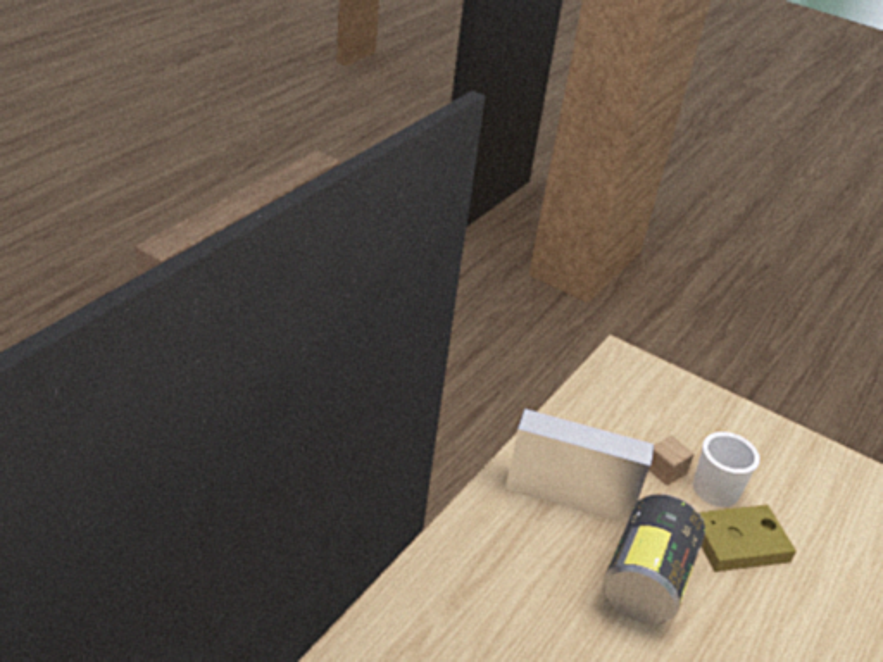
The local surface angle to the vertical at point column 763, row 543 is 90°.
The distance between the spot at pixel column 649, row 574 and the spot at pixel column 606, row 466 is 5 in.
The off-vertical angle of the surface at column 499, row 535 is 90°.
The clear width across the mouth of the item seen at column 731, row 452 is 2 in.
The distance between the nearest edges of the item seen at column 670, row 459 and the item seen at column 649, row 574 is 3 in.
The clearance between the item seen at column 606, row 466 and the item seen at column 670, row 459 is 2 in.
